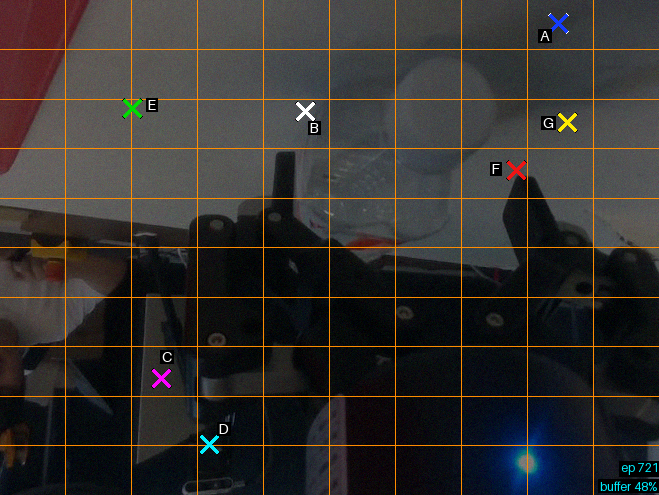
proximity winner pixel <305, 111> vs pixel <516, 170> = Pixel <305, 111>.
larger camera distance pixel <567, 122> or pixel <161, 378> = Pixel <161, 378>.
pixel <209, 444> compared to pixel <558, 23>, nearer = Pixel <558, 23>.
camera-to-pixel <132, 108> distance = 283 mm.
